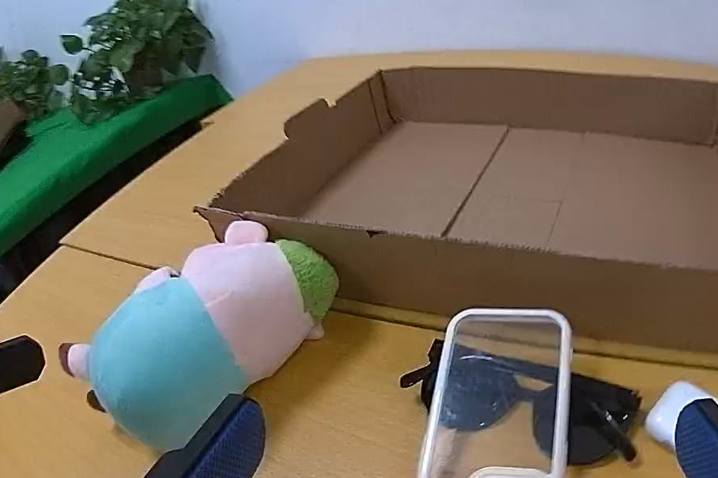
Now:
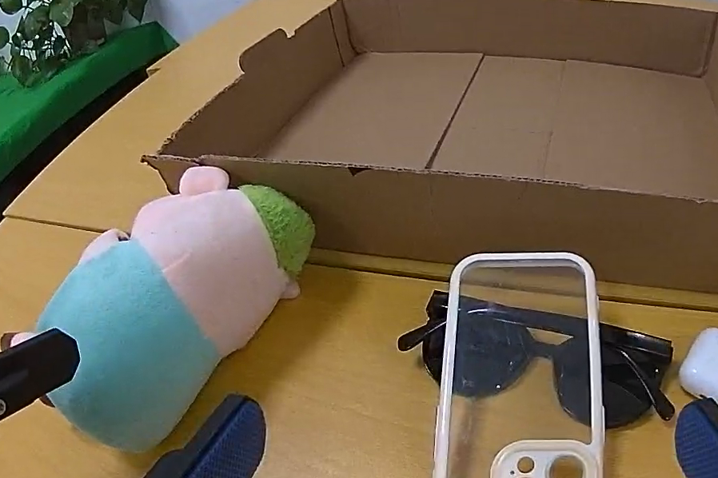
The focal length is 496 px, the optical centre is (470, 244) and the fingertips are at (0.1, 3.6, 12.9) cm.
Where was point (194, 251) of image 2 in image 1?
[233, 292]
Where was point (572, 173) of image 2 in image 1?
[571, 240]
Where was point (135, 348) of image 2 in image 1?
[177, 368]
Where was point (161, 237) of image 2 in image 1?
[206, 278]
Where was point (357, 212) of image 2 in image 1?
[375, 269]
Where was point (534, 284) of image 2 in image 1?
[521, 337]
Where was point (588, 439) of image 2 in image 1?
[548, 469]
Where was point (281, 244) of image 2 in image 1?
[307, 292]
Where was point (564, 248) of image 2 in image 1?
[548, 306]
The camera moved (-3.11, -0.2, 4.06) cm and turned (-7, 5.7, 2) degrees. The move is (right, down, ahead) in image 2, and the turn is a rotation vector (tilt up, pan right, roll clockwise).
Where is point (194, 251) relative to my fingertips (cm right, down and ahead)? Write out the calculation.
In image 1: (233, 292)
Lens distortion: too large to triangulate
Estimated depth ≈ 21.9 cm
Right of the camera ≈ -13.8 cm
Down from the camera ≈ 0.4 cm
Offset = (right, down, depth) − fingertips = (-13.8, 0.4, 21.9) − (0.1, 3.6, 12.9) = (-13.9, -3.2, 9.0) cm
Between the fingers? no
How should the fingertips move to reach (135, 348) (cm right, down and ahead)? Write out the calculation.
In image 1: (177, 368)
Lens distortion: too large to triangulate
Estimated depth ≈ 19.0 cm
Right of the camera ≈ -15.7 cm
Down from the camera ≈ 4.9 cm
Offset = (right, down, depth) − fingertips = (-15.7, 4.9, 19.0) − (0.1, 3.6, 12.9) = (-15.8, 1.3, 6.1) cm
Between the fingers? no
